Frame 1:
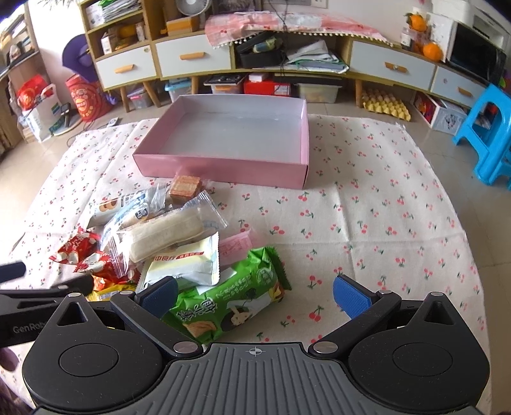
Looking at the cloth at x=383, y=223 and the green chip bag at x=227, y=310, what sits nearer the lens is the green chip bag.
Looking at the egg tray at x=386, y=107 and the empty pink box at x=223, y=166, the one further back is the egg tray.
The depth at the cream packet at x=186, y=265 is 20.7 cm.
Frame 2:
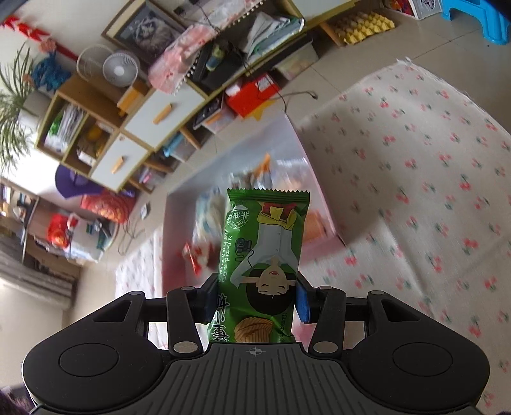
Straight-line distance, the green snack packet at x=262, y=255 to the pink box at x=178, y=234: 30.1 cm.
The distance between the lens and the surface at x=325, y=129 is 30.9 cm.
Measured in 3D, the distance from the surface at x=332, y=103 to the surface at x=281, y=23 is 71.2 cm.
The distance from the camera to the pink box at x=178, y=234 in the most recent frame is 38.5 cm.
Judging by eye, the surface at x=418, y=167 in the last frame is 21.1 cm from the camera.
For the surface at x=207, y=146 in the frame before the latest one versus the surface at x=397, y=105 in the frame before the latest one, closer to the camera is the surface at x=207, y=146 in the frame before the latest one.
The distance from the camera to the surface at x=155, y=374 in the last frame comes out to 4.4 cm.
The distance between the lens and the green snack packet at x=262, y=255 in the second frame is 11.5 cm.
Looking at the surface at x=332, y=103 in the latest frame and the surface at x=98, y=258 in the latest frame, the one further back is the surface at x=98, y=258 in the latest frame.
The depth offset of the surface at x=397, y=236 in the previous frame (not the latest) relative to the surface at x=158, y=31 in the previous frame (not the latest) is -55.5 cm.
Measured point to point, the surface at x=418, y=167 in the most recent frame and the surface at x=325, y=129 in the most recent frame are 14.4 cm apart.
